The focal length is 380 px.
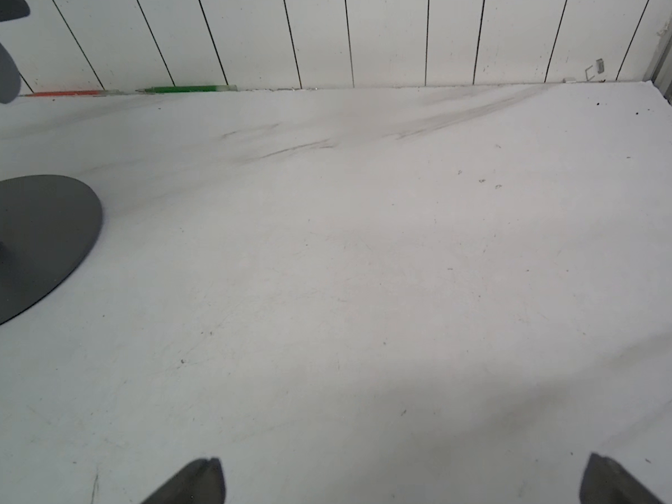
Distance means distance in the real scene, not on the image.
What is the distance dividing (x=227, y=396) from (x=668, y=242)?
0.899ft

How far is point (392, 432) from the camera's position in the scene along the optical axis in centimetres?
16.9

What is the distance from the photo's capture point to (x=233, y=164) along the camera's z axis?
1.045 feet

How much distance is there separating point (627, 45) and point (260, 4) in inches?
13.90

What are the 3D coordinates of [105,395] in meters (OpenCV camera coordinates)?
(-0.111, 0.067, 0.207)

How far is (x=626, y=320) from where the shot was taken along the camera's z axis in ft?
0.591

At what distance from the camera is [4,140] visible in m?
0.384

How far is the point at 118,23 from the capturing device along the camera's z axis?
408mm

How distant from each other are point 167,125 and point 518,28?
336 millimetres

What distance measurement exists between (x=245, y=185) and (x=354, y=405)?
18.3 cm

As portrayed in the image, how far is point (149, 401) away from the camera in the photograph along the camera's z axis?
20.1cm

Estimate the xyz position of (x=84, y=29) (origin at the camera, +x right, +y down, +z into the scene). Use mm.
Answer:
(-236, -199, 417)

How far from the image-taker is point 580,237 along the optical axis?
0.726 ft

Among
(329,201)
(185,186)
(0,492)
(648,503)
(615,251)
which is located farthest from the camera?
(185,186)

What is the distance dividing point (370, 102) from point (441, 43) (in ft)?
0.320

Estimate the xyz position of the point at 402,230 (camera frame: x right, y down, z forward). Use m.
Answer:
(0.046, -0.013, 0.248)

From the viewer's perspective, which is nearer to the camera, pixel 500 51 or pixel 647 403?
pixel 647 403

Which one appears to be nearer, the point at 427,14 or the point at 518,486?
the point at 518,486

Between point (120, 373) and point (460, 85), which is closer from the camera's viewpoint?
point (120, 373)

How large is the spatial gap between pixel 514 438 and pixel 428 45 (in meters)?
0.348

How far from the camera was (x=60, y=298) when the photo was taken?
0.254m

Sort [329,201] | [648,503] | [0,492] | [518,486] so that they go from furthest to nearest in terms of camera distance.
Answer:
[329,201]
[0,492]
[518,486]
[648,503]

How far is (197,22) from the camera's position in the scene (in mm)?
396
